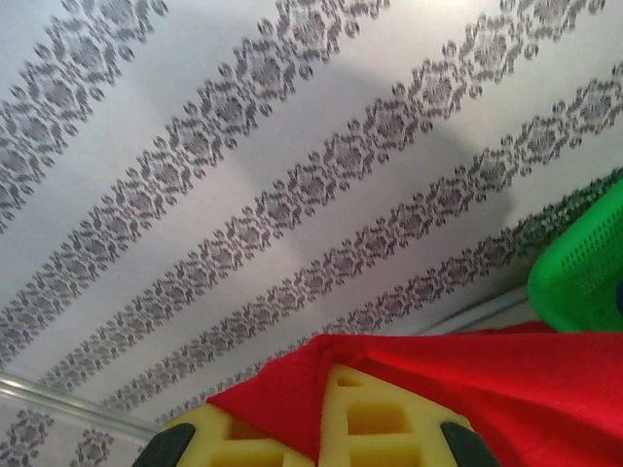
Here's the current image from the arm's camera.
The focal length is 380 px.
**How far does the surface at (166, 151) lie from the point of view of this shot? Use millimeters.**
The surface at (166, 151) sits about 446 millimeters away.

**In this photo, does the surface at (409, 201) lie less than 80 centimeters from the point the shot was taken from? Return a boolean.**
True

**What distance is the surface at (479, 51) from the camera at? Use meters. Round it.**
About 0.37 meters from the camera.

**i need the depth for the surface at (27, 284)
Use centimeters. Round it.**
59 centimeters or so.

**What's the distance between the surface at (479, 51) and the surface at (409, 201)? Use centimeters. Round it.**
Roughly 19 centimeters in a straight line.

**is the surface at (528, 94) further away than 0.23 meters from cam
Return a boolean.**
True

